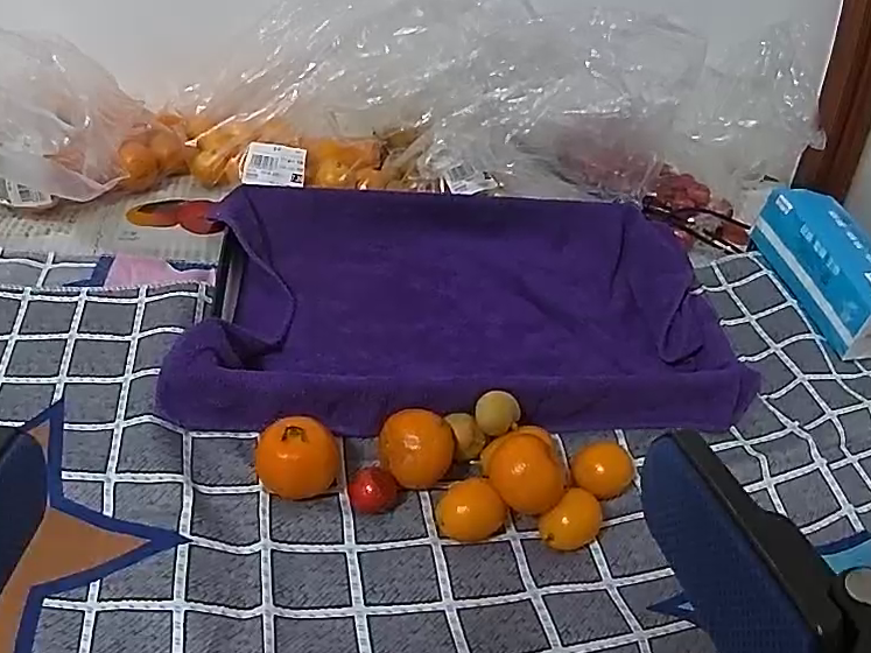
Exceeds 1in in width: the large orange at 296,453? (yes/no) yes
